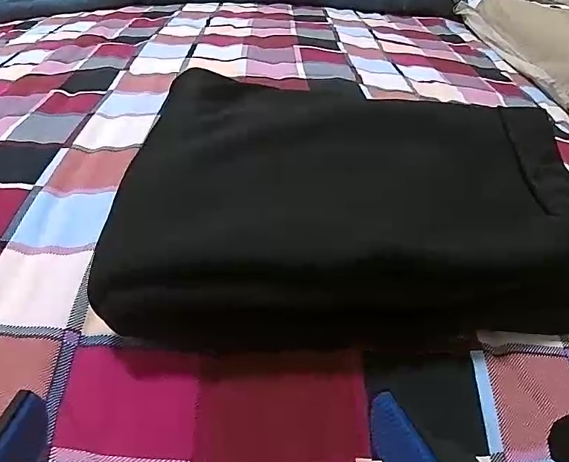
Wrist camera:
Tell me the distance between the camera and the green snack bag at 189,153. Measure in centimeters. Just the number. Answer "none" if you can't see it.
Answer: none
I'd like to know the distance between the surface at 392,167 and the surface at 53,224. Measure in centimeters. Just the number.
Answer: 20.6
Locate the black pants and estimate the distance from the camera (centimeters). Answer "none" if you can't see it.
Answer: 351,212, 21.2 cm
